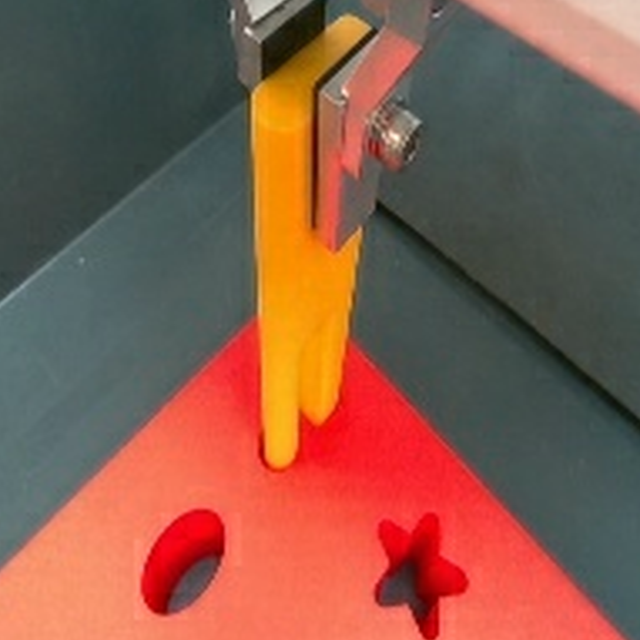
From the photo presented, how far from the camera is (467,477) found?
9.25 inches

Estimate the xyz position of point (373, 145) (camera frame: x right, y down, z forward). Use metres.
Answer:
(0.012, -0.030, 0.121)

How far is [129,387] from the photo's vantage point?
0.978 ft

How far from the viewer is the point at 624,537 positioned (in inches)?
11.02

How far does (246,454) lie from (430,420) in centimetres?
11.9

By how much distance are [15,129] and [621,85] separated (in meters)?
0.320

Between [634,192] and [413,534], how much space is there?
19.1 cm

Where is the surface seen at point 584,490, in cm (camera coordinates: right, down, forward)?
(14.1, 6.8, 29.0)

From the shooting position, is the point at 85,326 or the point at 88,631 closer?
the point at 88,631

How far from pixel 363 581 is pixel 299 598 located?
0.026 m

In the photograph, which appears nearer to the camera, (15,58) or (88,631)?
(88,631)

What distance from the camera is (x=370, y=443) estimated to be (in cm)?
23.9

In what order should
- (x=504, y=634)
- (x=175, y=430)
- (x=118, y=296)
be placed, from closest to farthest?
1. (x=504, y=634)
2. (x=175, y=430)
3. (x=118, y=296)

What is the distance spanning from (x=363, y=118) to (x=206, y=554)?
18.5 cm

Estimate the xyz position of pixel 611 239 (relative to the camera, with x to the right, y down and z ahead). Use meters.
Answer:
(0.164, -0.034, 0.302)

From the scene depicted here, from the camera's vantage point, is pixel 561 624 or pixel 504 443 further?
pixel 504 443

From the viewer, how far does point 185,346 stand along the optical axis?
1.026 ft

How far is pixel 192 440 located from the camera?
23.3 cm

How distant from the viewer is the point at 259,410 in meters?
0.243

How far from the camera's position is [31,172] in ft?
1.012

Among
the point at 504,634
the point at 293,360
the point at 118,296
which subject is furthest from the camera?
the point at 118,296

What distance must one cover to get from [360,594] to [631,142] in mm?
235

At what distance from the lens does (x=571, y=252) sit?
0.313 m
